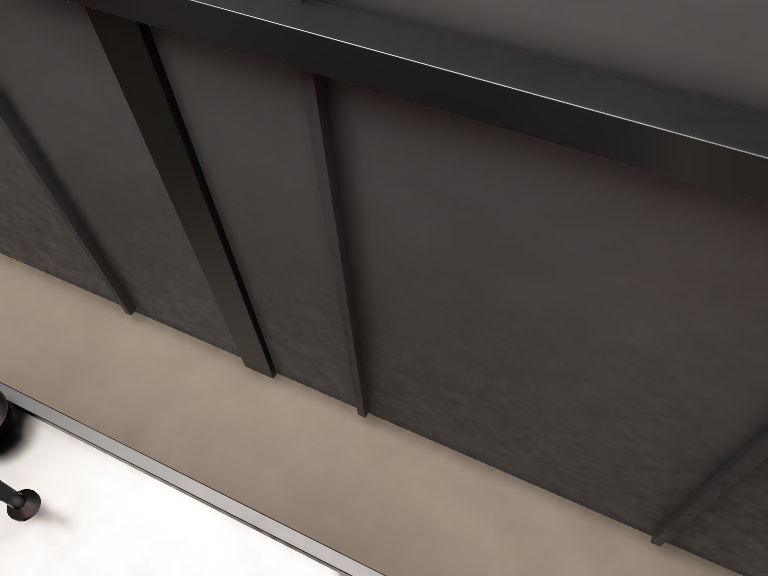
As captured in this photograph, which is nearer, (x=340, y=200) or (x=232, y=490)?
(x=340, y=200)

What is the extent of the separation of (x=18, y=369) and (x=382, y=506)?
1175 millimetres

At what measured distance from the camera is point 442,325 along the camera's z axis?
53.77 inches

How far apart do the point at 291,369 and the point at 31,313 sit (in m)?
0.900

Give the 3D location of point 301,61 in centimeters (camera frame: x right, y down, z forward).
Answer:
(-10.2, -27.9, 84.6)

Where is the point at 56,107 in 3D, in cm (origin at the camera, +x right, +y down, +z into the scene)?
(-65.5, -36.1, 137.2)

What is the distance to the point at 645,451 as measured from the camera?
4.588ft

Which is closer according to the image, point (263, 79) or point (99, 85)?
point (263, 79)

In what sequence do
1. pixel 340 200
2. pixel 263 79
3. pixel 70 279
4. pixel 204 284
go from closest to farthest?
pixel 263 79
pixel 340 200
pixel 204 284
pixel 70 279

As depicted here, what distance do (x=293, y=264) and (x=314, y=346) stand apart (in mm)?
354

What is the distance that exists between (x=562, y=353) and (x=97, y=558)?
82.0 cm

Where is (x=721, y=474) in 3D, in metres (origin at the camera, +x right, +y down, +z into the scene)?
(0.637, 0.352, 1.293)

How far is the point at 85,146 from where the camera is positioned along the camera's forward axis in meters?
1.447

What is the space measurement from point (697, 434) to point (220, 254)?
1031 mm

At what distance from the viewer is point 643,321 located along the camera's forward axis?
1.075 m

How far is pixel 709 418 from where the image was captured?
1.203m

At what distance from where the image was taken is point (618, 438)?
4.614ft

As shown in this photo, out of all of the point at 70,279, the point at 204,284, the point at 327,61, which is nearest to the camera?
the point at 327,61

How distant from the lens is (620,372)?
3.985 feet

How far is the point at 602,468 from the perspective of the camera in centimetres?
154.9

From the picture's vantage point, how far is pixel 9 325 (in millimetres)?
2153

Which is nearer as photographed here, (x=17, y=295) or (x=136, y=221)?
(x=136, y=221)

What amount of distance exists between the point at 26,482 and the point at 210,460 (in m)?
0.915
